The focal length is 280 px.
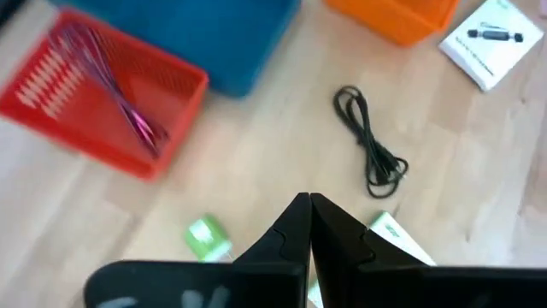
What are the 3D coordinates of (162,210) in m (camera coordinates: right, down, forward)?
(-0.115, 0.054, 0.280)

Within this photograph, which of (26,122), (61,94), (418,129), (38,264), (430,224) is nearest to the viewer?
(26,122)

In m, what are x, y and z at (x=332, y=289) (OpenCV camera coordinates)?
(0.015, 0.035, 0.073)

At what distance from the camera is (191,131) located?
300 mm

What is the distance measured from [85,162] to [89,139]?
0.082 ft

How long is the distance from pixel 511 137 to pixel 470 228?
0.438 ft

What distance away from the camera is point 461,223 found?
0.313 metres

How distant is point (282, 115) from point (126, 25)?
20.8 cm

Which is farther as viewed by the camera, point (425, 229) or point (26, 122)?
point (425, 229)

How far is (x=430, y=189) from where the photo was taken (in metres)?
0.318

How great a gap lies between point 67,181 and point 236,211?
172 mm

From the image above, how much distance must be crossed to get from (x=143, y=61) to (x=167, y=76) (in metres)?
0.026

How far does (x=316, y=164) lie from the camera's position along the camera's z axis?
0.308m

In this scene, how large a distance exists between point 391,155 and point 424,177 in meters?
0.052

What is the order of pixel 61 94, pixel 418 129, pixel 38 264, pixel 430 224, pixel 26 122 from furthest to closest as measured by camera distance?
pixel 418 129, pixel 430 224, pixel 61 94, pixel 38 264, pixel 26 122

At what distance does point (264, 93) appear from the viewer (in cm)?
31.9

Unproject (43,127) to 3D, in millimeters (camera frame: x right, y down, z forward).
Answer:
(-203, -26, 239)

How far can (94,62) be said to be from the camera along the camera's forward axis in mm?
280

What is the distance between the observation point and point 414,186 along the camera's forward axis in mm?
316

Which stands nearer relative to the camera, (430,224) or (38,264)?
(38,264)

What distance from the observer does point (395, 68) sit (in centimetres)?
34.6

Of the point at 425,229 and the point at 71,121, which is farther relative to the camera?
the point at 425,229

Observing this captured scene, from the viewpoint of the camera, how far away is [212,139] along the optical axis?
0.301 metres
